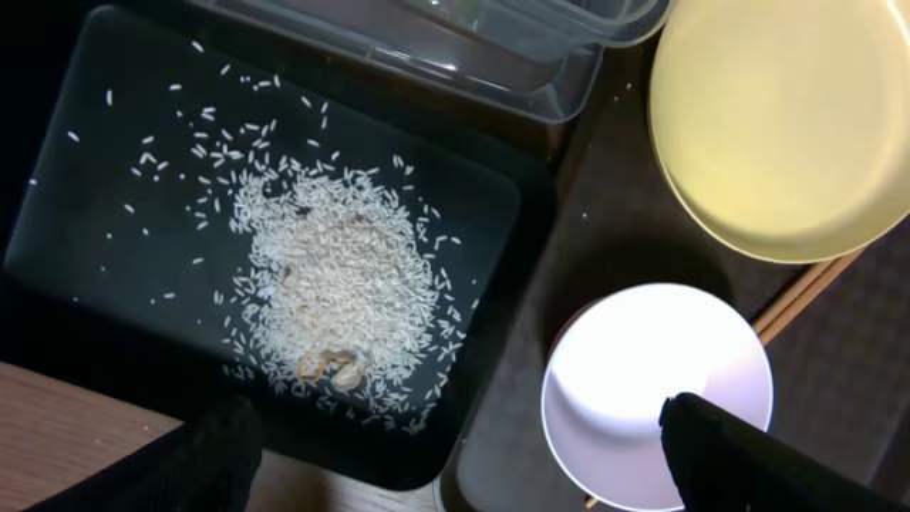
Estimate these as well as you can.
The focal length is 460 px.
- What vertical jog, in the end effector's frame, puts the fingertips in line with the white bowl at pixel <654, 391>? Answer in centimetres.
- Down by 12.7 centimetres.
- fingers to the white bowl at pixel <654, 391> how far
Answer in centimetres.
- Approx. 22.9 centimetres.
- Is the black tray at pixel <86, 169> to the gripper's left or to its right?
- Left.
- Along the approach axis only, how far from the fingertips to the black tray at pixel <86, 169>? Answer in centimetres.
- Approx. 16.9 centimetres.
